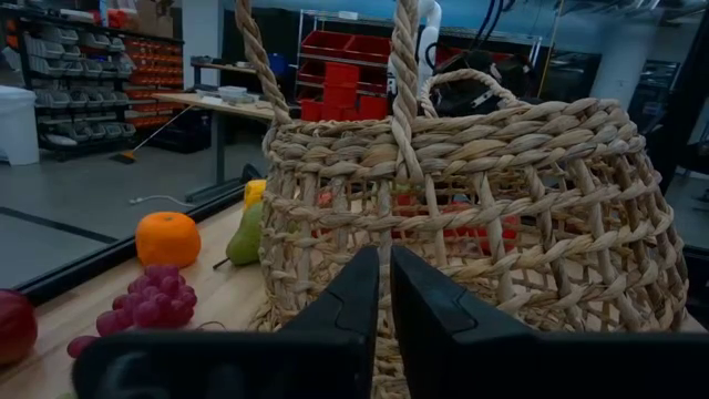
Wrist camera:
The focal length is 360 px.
Point x=294, y=48 is more remote from the camera than point x=55, y=204 by 4 feet.
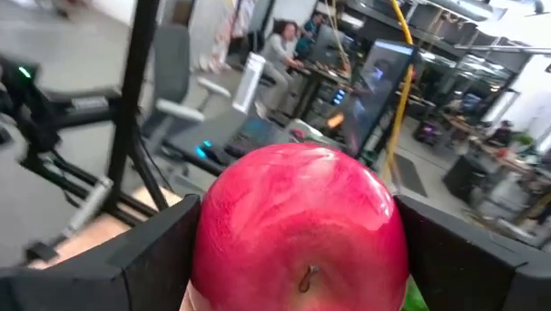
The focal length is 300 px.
Point x=164, y=82 is more remote from the camera than point x=146, y=25 by 4 feet.
